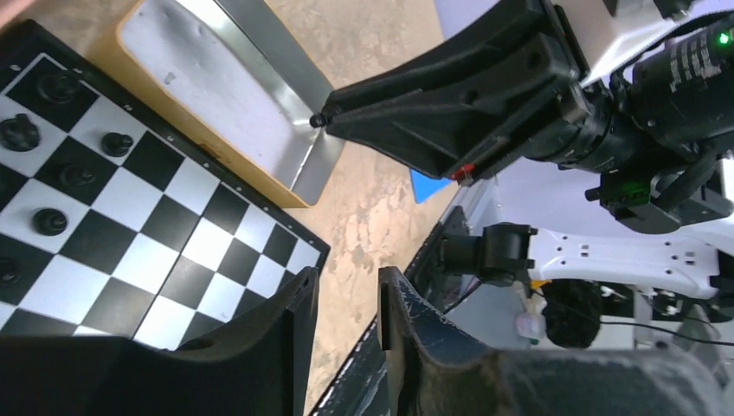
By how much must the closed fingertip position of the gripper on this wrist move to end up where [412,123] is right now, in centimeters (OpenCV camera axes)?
(3.0, -7.5, 6.2)

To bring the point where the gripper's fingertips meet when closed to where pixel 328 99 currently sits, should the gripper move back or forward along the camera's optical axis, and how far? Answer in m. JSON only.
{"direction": "forward", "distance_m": 0.071}

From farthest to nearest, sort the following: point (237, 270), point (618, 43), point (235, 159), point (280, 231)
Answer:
point (280, 231)
point (237, 270)
point (235, 159)
point (618, 43)

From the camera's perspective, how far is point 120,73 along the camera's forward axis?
0.230 m

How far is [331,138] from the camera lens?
1.260 feet

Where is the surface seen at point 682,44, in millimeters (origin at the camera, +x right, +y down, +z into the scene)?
(163, -88, 194)

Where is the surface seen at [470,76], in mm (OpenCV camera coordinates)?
(54, -74, 203)

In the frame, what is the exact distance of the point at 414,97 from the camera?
0.659ft

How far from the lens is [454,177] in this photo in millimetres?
240

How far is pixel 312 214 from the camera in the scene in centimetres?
39.6

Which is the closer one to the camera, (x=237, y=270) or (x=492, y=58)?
(x=492, y=58)

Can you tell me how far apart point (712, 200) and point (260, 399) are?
1.086ft

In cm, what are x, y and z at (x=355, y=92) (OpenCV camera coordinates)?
(-1.0, -6.9, 21.5)

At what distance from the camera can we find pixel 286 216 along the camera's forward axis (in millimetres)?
349

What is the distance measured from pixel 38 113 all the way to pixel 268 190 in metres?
0.153

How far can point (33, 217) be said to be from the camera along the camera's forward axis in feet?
0.666

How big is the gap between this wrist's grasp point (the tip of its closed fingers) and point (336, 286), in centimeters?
28.4

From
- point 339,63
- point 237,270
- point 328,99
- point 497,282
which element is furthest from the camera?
point 497,282

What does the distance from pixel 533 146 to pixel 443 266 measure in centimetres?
41.4

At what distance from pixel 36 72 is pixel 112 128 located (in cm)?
4.4

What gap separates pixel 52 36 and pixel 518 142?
0.274 metres

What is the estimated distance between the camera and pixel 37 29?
20.8cm

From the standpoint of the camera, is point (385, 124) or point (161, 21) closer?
point (385, 124)

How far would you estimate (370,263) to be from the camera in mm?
476

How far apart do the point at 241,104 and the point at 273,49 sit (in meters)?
0.058

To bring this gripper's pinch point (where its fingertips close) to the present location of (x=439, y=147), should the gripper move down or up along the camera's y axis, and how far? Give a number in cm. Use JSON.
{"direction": "up", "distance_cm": 6.3}

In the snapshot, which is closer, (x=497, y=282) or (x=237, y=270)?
(x=237, y=270)
